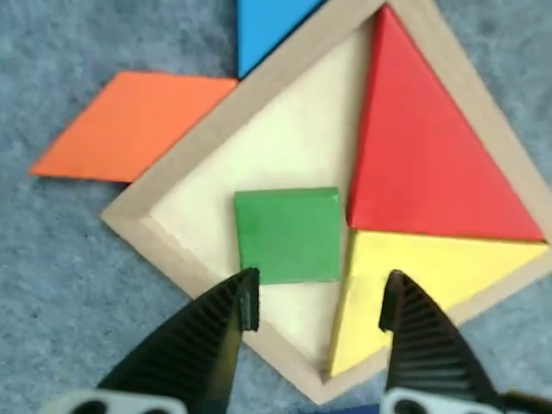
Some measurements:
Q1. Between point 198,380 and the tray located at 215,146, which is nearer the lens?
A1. point 198,380

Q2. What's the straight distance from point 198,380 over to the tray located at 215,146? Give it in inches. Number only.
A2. 2.7

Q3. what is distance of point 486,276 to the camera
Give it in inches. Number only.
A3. 5.5

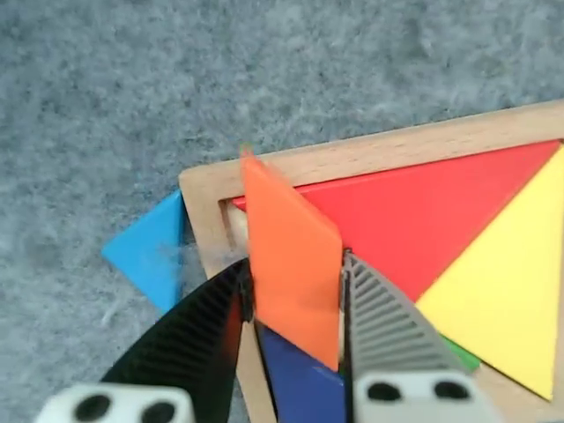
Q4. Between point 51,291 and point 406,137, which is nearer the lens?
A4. point 406,137

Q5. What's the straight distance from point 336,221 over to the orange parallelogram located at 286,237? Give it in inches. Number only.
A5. 0.7

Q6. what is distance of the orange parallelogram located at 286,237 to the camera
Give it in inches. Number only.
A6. 4.5

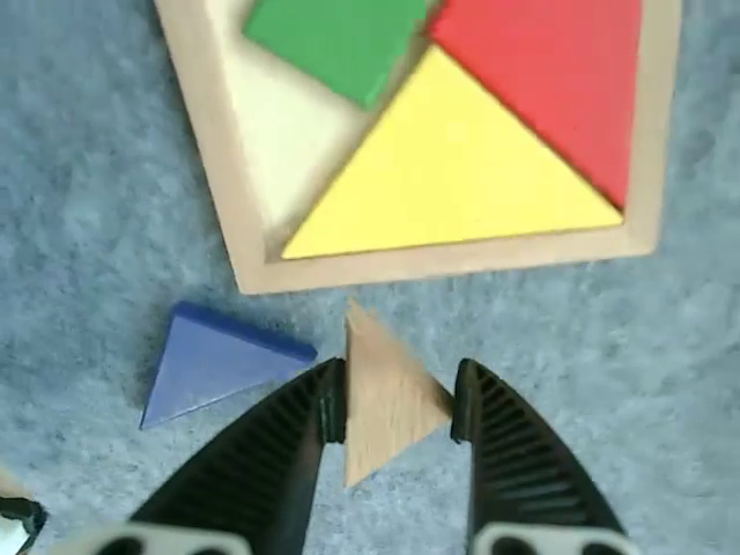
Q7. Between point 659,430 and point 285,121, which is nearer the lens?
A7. point 285,121

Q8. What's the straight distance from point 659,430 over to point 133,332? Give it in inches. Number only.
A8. 7.3

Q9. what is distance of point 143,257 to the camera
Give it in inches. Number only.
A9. 6.3

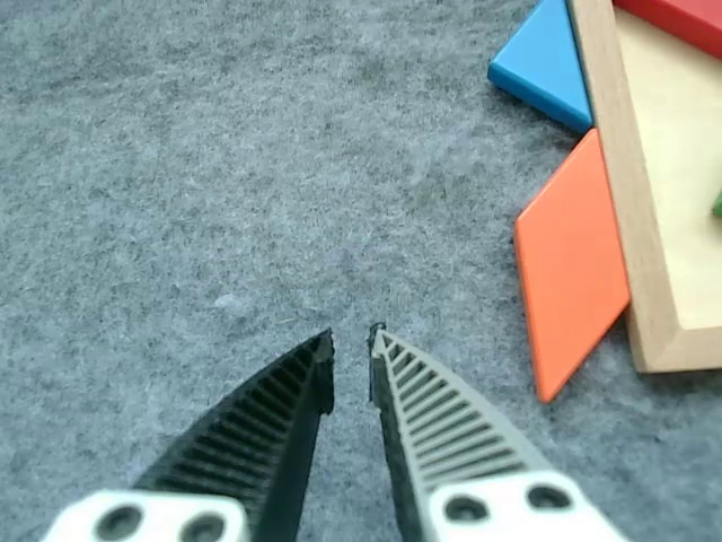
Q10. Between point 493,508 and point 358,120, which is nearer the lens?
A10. point 493,508

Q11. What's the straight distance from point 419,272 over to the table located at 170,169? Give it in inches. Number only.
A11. 3.6

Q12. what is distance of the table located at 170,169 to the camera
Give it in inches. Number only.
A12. 6.8

